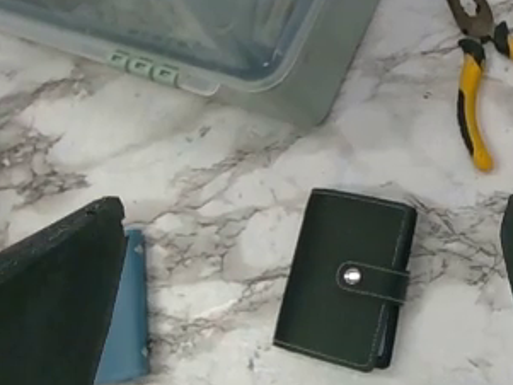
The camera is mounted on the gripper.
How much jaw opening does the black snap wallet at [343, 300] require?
~7.6 centimetres

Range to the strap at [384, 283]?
~40.8 centimetres

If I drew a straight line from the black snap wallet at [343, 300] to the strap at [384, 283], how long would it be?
~2.8 centimetres

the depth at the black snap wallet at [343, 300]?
~41.3 centimetres

